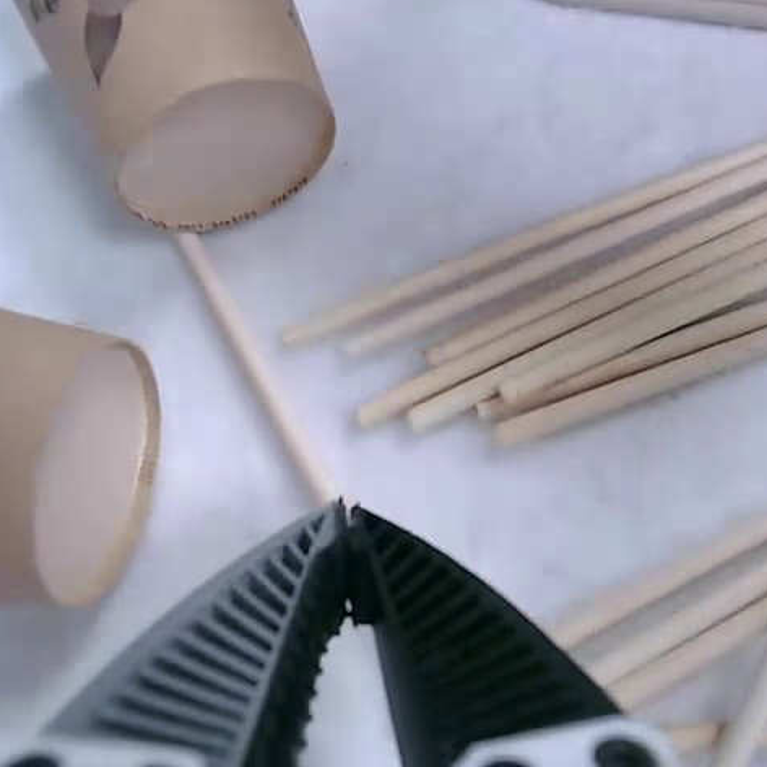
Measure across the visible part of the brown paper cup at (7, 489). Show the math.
Physical span ≈ 5.0 cm
Edge pixels: (3, 601), (14, 313)
Span in the image = sqrt((14 - 3)^2 + (601 - 313)^2) = 288 px
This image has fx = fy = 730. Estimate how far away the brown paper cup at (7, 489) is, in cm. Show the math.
Distance from the camera = focal length * physical span / span in the image = 730 * 5.0 / 288 = 12.7 cm
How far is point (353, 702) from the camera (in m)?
0.149
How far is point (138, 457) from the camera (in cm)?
16.7
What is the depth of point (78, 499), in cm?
14.1
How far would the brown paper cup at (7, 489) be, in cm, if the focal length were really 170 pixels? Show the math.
Distance from the camera = focal length * physical span / span in the image = 170 * 5.0 / 288 = 3.0 cm
